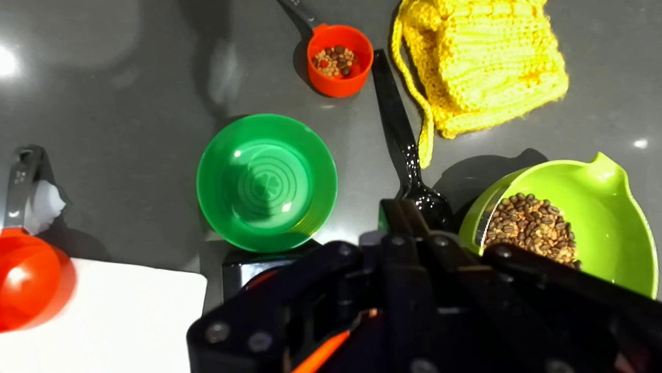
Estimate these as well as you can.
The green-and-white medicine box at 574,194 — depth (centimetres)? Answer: No green-and-white medicine box in view, so I can't say.
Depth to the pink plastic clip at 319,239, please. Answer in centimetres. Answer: I don't see any pink plastic clip in this image.
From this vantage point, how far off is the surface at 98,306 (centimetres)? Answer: Somewhere near 33.2 centimetres.
